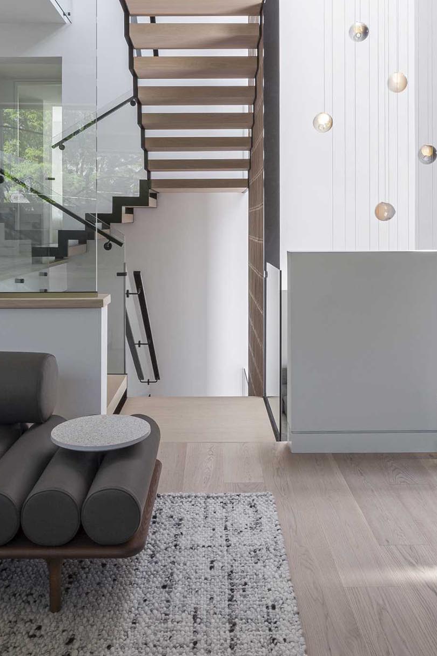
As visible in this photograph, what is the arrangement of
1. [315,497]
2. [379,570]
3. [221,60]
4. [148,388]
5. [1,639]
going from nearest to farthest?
[1,639]
[379,570]
[315,497]
[221,60]
[148,388]

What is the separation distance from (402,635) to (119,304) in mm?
2588

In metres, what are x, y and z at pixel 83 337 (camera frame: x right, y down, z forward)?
(-0.64, 0.04, 3.65)

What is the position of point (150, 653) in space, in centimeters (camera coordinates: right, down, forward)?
(-18, 85, 210)

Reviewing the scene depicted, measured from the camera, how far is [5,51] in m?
3.66

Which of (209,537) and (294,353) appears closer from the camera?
(209,537)

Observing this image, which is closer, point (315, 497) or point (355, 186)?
point (315, 497)

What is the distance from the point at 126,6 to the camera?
4429 mm

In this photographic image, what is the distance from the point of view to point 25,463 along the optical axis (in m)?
2.47

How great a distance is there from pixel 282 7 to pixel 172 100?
4.08 ft

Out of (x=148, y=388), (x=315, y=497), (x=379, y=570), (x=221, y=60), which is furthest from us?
(x=148, y=388)

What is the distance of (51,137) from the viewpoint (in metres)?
3.72

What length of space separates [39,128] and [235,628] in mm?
2546

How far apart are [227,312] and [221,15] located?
3.74 metres

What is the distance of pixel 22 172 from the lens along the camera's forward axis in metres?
3.75

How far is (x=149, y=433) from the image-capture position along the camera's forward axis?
8.70 ft

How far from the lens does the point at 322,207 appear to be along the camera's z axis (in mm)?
5845

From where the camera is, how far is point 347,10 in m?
5.66

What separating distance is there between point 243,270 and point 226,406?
3.36 m

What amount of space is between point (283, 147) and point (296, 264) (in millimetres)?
2544

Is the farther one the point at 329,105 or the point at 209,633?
the point at 329,105

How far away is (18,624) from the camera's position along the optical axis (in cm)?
225

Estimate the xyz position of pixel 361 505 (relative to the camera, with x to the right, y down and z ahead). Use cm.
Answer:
(58, 71, 314)
